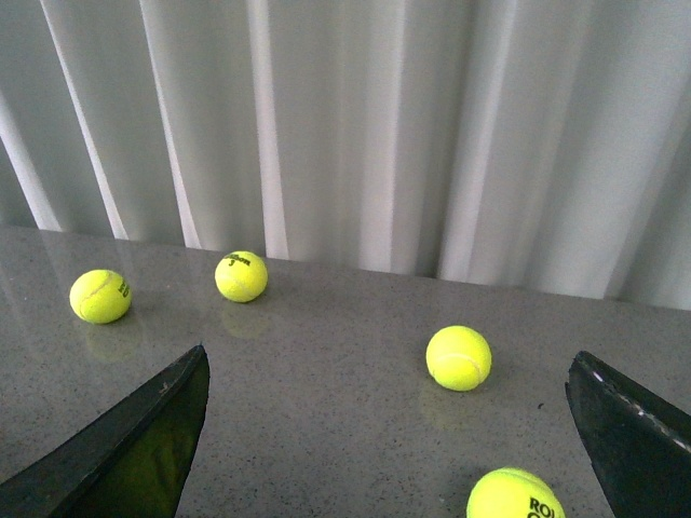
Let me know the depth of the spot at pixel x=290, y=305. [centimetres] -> about 59.3 centimetres
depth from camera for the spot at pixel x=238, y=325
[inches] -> about 21.8 inches
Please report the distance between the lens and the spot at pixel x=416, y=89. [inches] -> about 20.7 inches
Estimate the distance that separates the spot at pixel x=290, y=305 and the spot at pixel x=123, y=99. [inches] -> about 15.5 inches
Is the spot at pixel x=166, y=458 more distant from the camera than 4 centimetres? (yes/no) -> yes
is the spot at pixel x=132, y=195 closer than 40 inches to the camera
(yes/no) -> yes
